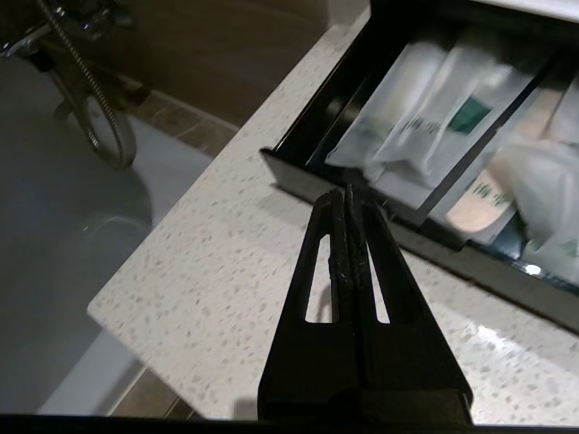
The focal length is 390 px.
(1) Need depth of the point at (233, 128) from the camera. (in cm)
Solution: 69.1 cm
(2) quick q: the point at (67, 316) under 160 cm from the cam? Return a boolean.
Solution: True
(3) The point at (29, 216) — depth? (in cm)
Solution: 76.1 cm
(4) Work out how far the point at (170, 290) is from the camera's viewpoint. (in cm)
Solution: 26.4 cm
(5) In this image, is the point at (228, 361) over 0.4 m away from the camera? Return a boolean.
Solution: False
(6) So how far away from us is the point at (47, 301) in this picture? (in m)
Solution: 0.668 m
